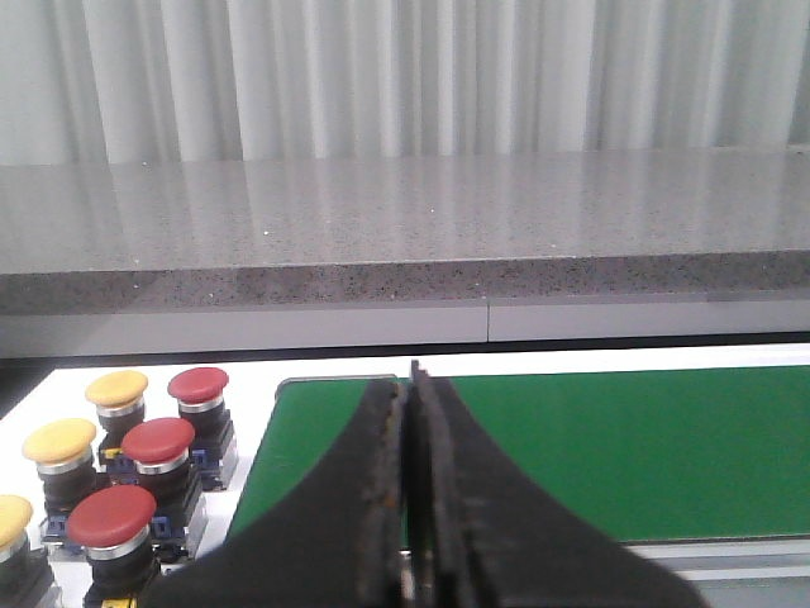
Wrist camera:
Prompt: Side of the yellow button located at (60, 440) with respect to the end effector: left or right?
Response: left

Prompt: How deep is the yellow button located at (60, 440) relative to the fingertips, in the gripper's pointing direction in cm? Just the number.
Response: 20.5

